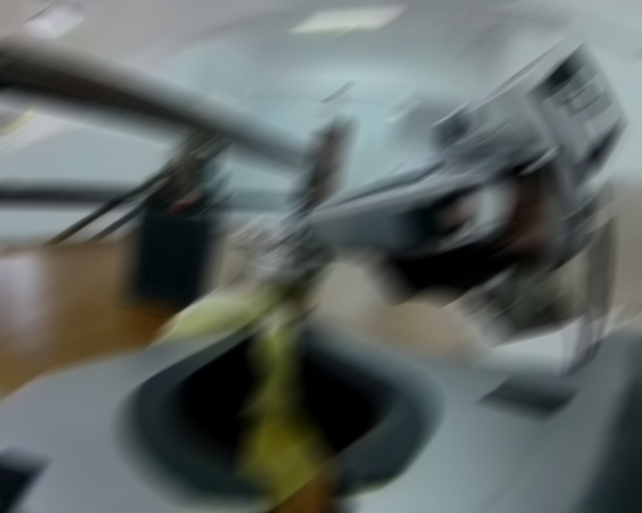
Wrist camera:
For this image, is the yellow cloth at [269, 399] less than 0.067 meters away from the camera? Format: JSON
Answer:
{"value": false}
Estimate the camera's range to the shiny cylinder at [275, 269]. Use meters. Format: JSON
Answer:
{"value_m": 0.12}
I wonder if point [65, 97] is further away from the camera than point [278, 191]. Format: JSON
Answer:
{"value": false}
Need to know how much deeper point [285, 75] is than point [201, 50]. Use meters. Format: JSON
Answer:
{"value_m": 0.87}
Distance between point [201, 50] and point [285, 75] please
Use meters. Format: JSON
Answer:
{"value_m": 1.44}
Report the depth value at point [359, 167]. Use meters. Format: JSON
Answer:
{"value_m": 3.23}
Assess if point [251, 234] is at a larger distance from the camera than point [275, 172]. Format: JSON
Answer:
{"value": false}
